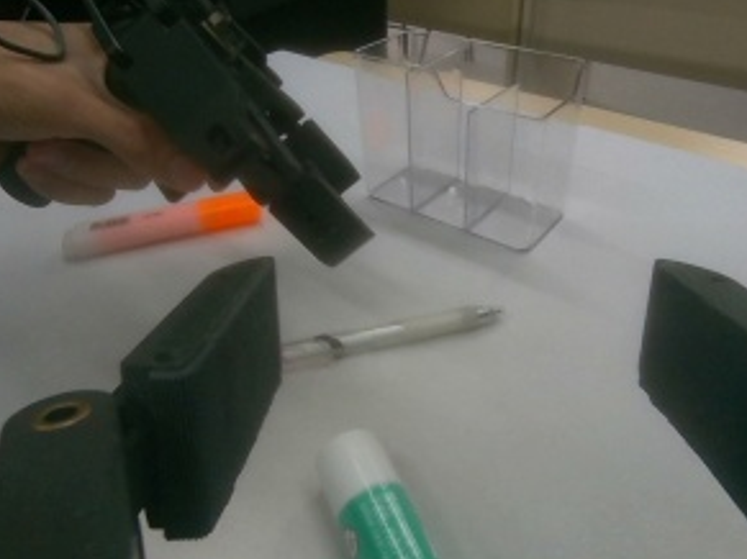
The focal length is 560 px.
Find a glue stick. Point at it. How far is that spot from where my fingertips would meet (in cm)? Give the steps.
Where the fingertips would meet: pixel (454, 286), depth: about 11.2 cm
Glue stick: pixel (381, 514), depth: about 17.9 cm
Ahead = object depth - fingertip depth = 17.9 - 11.2 = 6.7 cm
Right of the fingertips: about -1.8 cm
Down from the fingertips: about 7.8 cm
Distance = sqrt(ahead^2 + right^2 + down^2) = sqrt(6.7^2 + (-1.8)^2 + 7.8^2) = 10.4 cm
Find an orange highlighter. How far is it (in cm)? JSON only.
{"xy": [168, 226], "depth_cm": 35.1}
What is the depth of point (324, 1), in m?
1.359
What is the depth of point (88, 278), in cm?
32.5
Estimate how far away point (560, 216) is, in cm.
36.4
